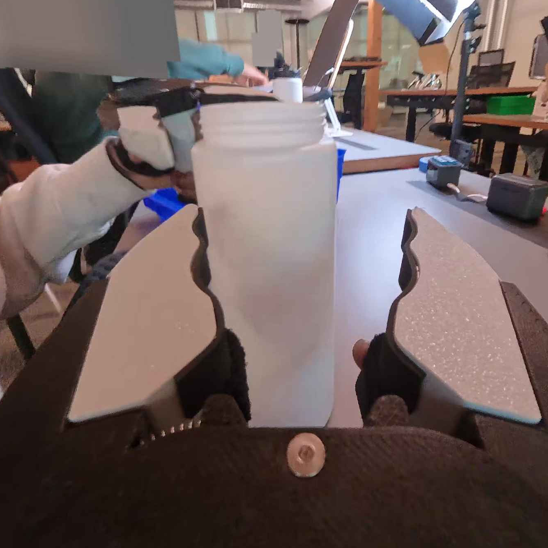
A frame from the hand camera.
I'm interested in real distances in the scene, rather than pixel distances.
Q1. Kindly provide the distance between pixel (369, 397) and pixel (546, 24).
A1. About 2059 mm, straight-line.

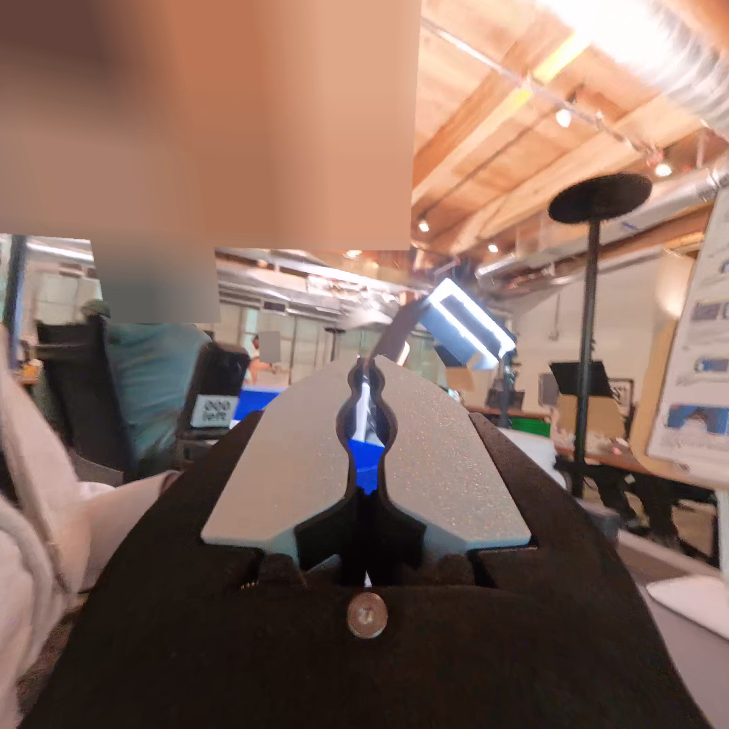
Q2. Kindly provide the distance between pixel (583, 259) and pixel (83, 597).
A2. About 5222 mm, straight-line.

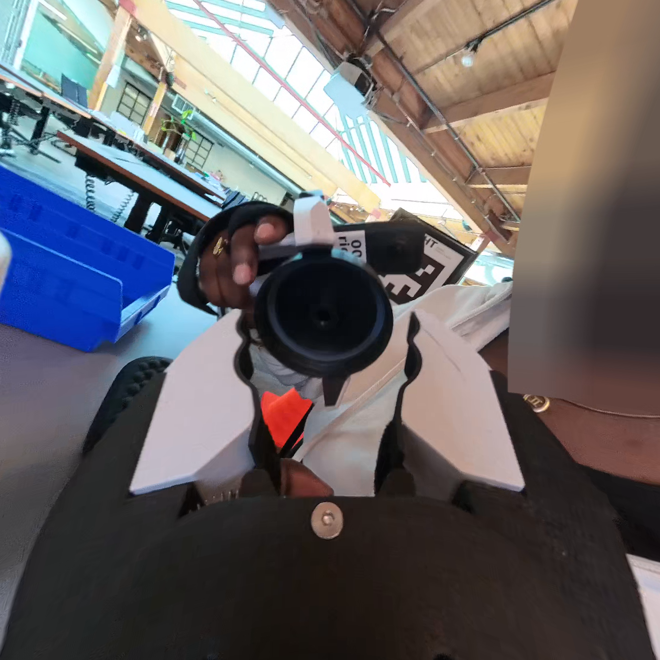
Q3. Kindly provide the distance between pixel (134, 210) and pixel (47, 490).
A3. About 1754 mm, straight-line.

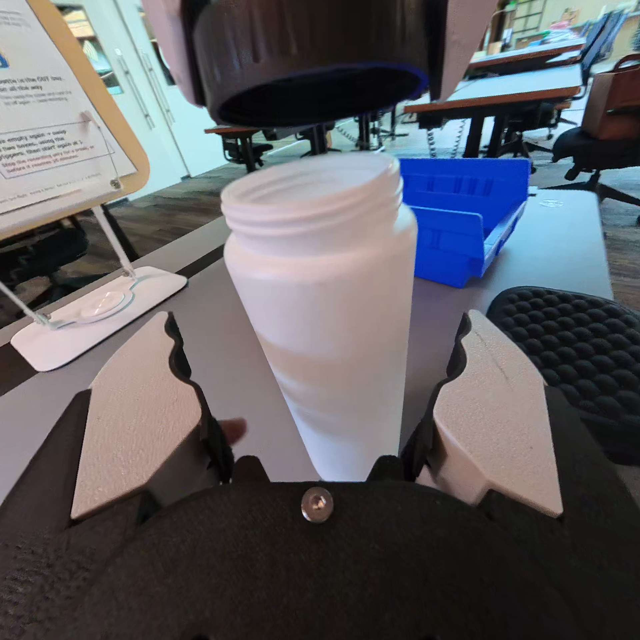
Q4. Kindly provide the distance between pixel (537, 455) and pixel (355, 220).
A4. About 71 mm, straight-line.

